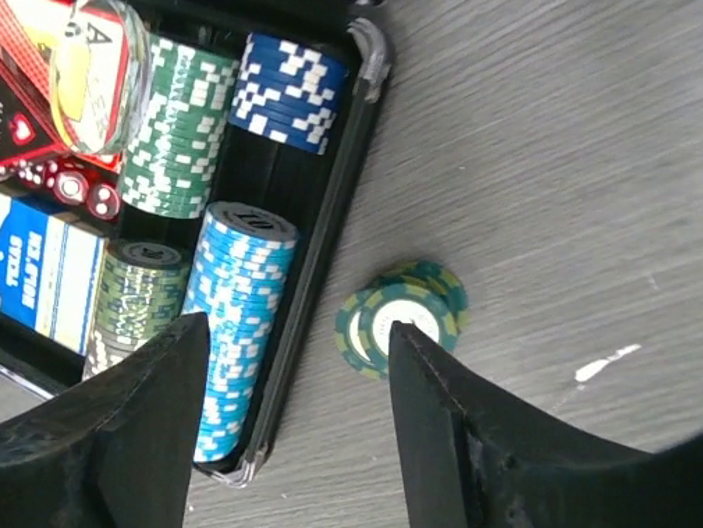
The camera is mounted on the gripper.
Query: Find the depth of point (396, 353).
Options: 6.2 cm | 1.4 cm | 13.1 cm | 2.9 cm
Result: 13.1 cm
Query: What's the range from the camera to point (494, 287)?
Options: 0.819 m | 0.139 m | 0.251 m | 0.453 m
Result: 0.251 m
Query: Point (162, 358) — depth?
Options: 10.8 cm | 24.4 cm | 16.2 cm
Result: 10.8 cm
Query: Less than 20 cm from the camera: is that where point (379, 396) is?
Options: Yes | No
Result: No
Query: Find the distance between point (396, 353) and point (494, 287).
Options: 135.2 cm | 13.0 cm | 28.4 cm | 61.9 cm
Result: 13.0 cm
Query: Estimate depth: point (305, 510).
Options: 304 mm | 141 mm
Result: 304 mm
